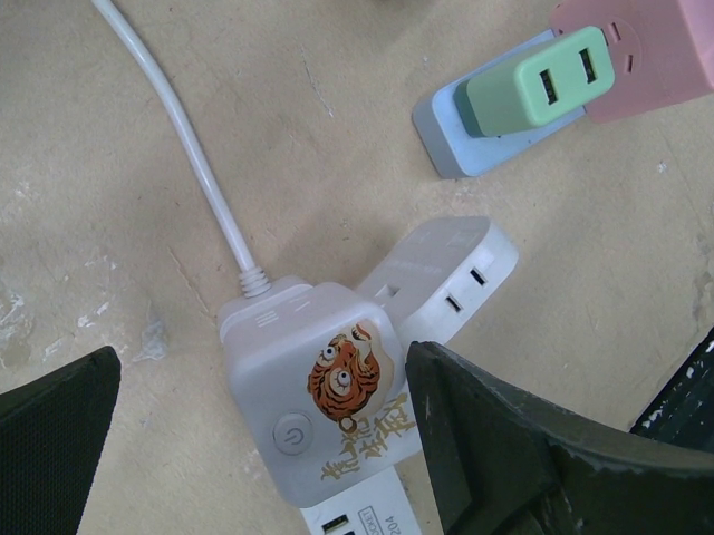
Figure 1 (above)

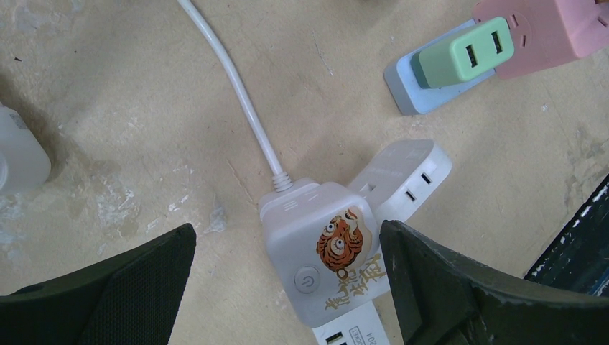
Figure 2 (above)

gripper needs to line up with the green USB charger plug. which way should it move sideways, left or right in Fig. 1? right
